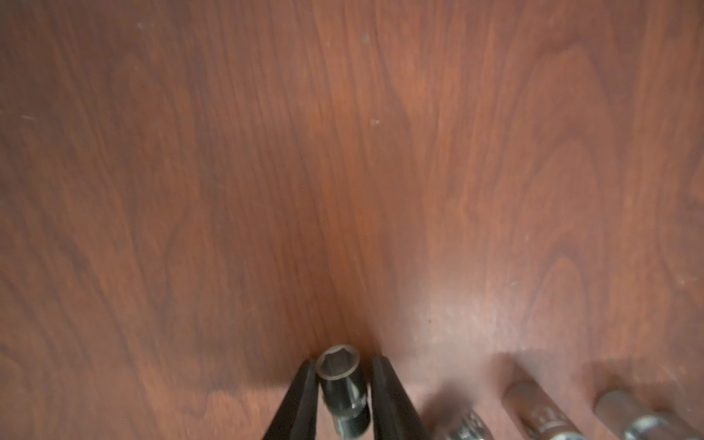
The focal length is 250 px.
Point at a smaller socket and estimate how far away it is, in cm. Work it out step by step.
Location: (343, 384)
Endpoints: (323, 397), (366, 386)
Apparent span = √((366 - 323)² + (397 - 386)²) = 44 px
True span ≈ 1.5 cm
Depth = focal length · true span / apparent span = 250 · 1.5 / 44 = 8.5 cm
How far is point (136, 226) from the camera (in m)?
0.086
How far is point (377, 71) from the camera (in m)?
0.077
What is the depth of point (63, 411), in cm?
10.2
